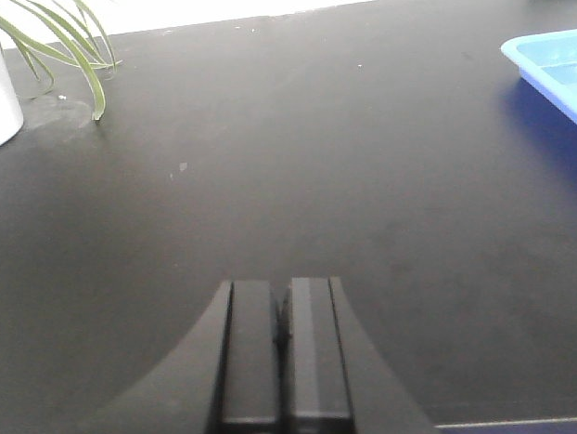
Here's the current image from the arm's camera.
The picture puts the point at column 127, row 103 at a depth of 56.5 cm.
The range from the camera to the point at column 149, row 11 is 80.7 cm.
The range from the camera to the point at column 32, row 390 is 25.8 cm.
The real-world distance between the point at column 149, row 11 and the point at column 32, row 390 is approximately 72.7 cm.
